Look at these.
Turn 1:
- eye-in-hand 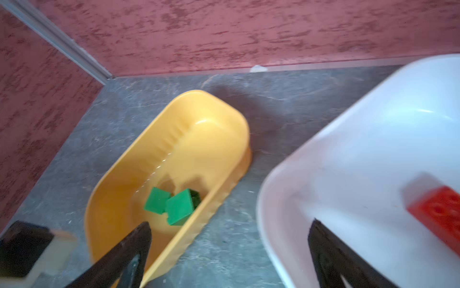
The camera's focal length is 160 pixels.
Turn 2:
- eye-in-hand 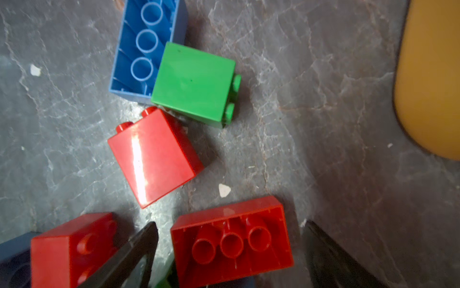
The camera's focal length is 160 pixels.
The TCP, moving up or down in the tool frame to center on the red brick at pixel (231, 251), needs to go 0.6 cm down.
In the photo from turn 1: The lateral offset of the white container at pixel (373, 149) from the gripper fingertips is 17.0 cm to the right.
